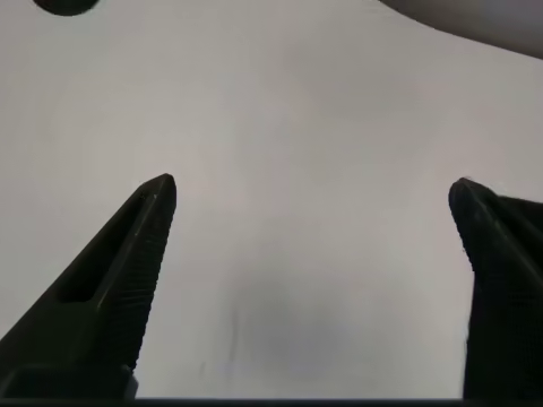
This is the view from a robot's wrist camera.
(1) Measure how far the point at column 312, row 28 and the point at column 471, row 318 are from each other. In inches, please. Round it.
Solution: Approx. 12 inches.
(2) Next, the distance between the point at column 1, row 42 and the point at column 54, row 163. In inches, please. Round it.
Solution: Approx. 4 inches.
(3) From the camera, how far is the point at column 54, row 163? In inches, please. Round it.
Solution: Approx. 11 inches.
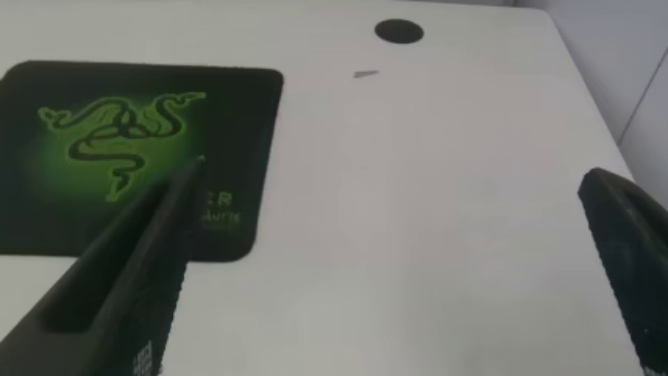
(4) Measure how far the point at column 189, row 134 and the point at column 24, row 78 are from each other. In inches, please. Round it.
Solution: Approx. 8 inches.
(5) Next, the distance between the point at column 517, row 188 and the point at column 364, row 88. In inches, please. Round it.
Solution: Approx. 7 inches.
(6) From the camera, how far is the point at column 517, row 188? In inches, please. Round it.
Solution: Approx. 17 inches.
